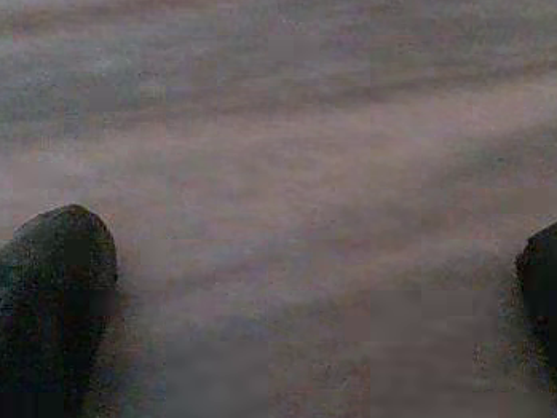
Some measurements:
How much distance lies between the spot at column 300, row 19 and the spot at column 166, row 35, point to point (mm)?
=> 27 millimeters
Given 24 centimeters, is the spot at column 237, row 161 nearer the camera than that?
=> Yes
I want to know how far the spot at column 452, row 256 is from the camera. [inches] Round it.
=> 4 inches
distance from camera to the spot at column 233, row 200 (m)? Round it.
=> 0.11 meters
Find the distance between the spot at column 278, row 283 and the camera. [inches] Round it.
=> 4 inches
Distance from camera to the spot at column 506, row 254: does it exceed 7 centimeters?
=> Yes
